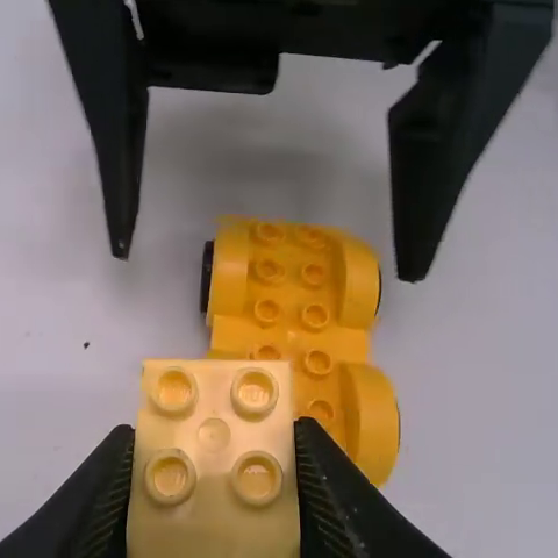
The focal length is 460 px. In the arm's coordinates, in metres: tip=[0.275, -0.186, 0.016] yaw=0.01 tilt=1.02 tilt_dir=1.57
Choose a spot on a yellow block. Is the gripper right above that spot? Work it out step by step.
Yellow block: at (214, 493)
Where the gripper would land: (214, 448)
Gap right in the picture ≈ 0.000 m
Gap up in the picture ≈ -0.010 m
Picture right, in the arm's axes = (cos(yaw), sin(yaw)) = (cos(0.01), sin(0.01)) = (1.000, 0.010)
Picture up, in the arm's axes = (-sin(yaw), cos(yaw)) = (-0.010, 1.000)
Move = gap right · picture right + gap up · picture up = 0.000 · (1.000, 0.010) + (-0.010) · (-0.010, 1.000) = (0.000, -0.010) m
New position = tip + move = (0.275, -0.186) + (0.000, -0.010) = (0.275, -0.196) m
Length of the move = √(0.000² + (-0.010)²) = 0.010 m
Lined up (within 0.02 m)? 0.010 < 0.02, so yes
